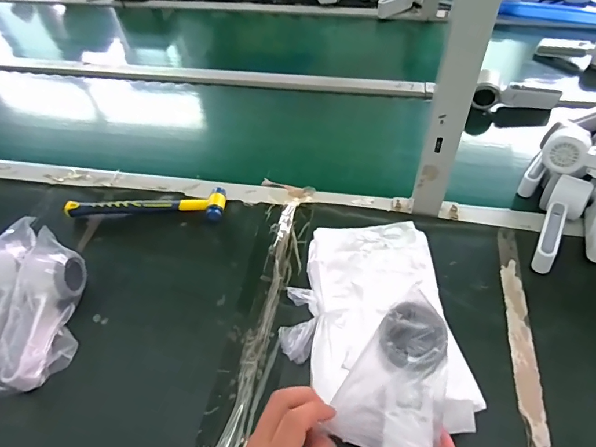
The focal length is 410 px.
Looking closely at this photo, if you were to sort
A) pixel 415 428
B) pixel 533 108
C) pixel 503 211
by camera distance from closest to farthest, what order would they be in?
1. pixel 415 428
2. pixel 503 211
3. pixel 533 108

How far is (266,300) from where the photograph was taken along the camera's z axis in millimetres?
545

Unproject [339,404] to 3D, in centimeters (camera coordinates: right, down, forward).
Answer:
(3.5, 15.1, 34.2)

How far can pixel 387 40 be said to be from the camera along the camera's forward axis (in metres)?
1.15

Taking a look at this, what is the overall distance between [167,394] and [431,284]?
13.16 inches

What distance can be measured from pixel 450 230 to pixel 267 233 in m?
0.27

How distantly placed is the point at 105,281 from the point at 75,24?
5.267 feet

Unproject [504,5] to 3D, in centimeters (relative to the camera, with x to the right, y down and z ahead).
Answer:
(52.4, -55.1, 102.3)

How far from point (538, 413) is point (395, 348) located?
22.7cm

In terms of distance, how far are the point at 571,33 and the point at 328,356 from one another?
110.9 cm

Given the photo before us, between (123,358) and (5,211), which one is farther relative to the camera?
(5,211)

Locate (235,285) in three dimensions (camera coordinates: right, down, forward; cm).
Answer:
(-8.5, 8.5, 57.1)

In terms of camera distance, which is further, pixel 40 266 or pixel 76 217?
pixel 76 217

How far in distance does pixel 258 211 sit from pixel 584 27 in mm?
1000

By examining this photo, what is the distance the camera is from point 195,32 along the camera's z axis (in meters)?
1.81

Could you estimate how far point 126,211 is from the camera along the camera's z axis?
657mm

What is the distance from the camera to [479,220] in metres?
0.61

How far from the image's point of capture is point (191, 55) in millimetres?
1884

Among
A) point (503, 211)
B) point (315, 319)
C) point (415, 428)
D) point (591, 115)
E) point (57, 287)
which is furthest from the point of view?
point (591, 115)

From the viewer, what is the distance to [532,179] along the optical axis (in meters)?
0.61

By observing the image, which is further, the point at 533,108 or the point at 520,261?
the point at 533,108

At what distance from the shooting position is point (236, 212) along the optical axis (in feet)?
2.14

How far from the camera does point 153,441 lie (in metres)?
0.45
